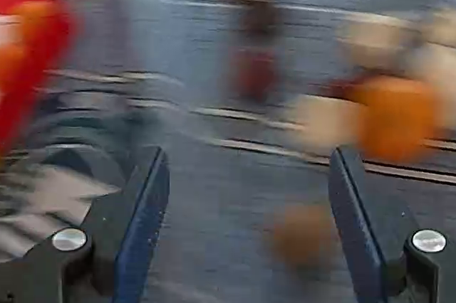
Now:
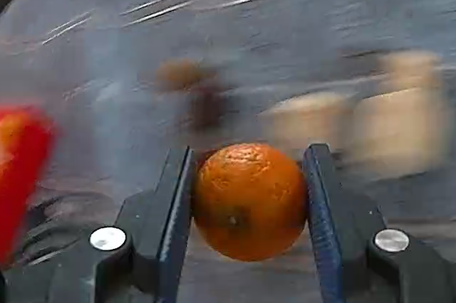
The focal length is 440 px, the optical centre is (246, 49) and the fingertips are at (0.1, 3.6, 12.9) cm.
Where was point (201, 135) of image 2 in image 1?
[254, 40]
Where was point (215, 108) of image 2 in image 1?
[269, 19]
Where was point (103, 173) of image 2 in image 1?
[137, 68]
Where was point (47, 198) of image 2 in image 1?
[68, 89]
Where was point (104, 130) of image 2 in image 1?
[140, 28]
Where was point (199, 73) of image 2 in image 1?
out of view
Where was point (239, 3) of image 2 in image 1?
out of view
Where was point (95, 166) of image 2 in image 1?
[127, 60]
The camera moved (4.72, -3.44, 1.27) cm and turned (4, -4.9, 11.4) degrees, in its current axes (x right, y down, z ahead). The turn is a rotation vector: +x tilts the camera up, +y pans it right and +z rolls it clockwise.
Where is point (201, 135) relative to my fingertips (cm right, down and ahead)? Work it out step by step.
Same point in image 1: (254, 40)
Lens distortion: small
With the camera's turn undone = (254, 40) rotated by (-4, 4.9, -11.4) degrees = (293, 65)
Shift in x = 293 - 201 = 92 px
Pixels from centre = 293 - 246 = 47 px
Depth = (focal length * move right - pixels from centre * move ahead) / shift = (440 * 4.72 - 47 * 1.27) / 92 = (2076.8 - 59.69) / 92 = 2017.11 / 92 = 21.9 cm
Right of the camera = (x - centre x) * depth / focal length = (201 - 246) * 21.9 / 440 = -2.2 cm
Down from the camera = (y - centre y) * depth / focal length = (135 - 49) * 21.9 / 440 = 4.3 cm
From the fingertips = (right, down, depth) - fingertips = (-2.2, 4.3, 21.9) - (0.1, 3.6, 12.9) = (-2.3, 0.7, 9.0) cm
Would closing now pinch that exact spot? no
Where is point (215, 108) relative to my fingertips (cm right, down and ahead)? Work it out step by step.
Same point in image 1: (269, 19)
Lens distortion: small
With the camera's turn undone = (269, 19) rotated by (-4, 4.9, -11.4) degrees = (303, 42)
Shift in x = 303 - 215 = 88 px
Pixels from centre = 303 - 246 = 57 px
Depth = (focal length * move right - pixels from centre * move ahead) / shift = (440 * 4.72 - 57 * 1.27) / 88 = (2076.8 - 72.39) / 88 = 2004.41 / 88 = 22.8 cm
Right of the camera = (x - centre x) * depth / focal length = (215 - 246) * 22.8 / 440 = -1.6 cm
Down from the camera = (y - centre y) * depth / focal length = (108 - 49) * 22.8 / 440 = 3.1 cm
From the fingertips = (right, down, depth) - fingertips = (-1.6, 3.1, 22.8) - (0.1, 3.6, 12.9) = (-1.7, -0.5, 9.9) cm
Would closing now pinch that exact spot? no
